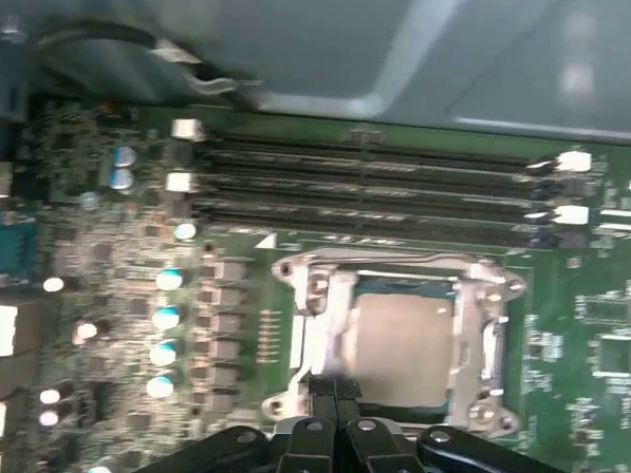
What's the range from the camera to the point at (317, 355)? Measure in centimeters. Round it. The camera is 17 cm from the point at (317, 355).
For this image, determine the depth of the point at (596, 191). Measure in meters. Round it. Approximately 0.18 m.
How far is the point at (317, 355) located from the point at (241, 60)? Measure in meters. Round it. ~0.11 m
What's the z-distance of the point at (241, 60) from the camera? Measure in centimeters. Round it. 14 cm or so.
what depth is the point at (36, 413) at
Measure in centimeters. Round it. The camera is 16 cm from the point at (36, 413).
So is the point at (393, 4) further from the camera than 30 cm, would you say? No.
